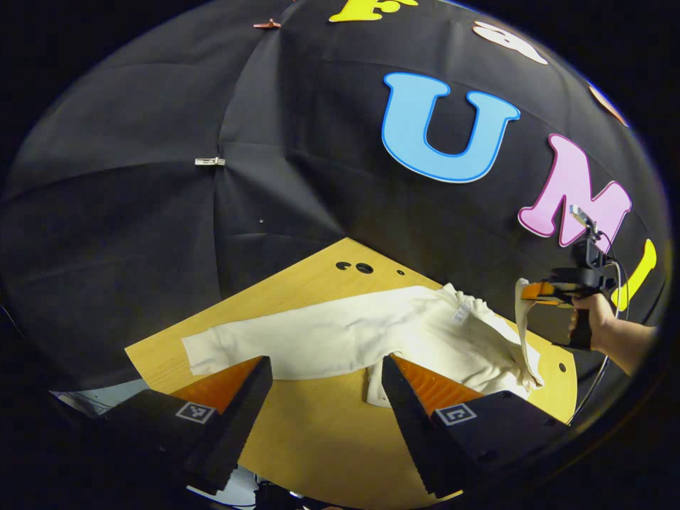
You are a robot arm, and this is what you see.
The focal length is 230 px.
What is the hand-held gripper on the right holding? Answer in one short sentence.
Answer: It is holding part of the white garment.
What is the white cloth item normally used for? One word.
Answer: Wearing
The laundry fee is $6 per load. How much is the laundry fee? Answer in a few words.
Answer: $6 per load
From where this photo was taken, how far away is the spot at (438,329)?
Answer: Estimated at 48.5 cm.
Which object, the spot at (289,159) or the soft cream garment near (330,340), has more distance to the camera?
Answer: Farther: the spot at (289,159)
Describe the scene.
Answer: A white long-sleeved garment lies on a light wooden table in front of a black fabric backdrop decorated with colorful letters. On the right, a person's hand holds a gripper device with orange fingers, and another pair of orange and black gripper fingers shows at the bottom of the view.
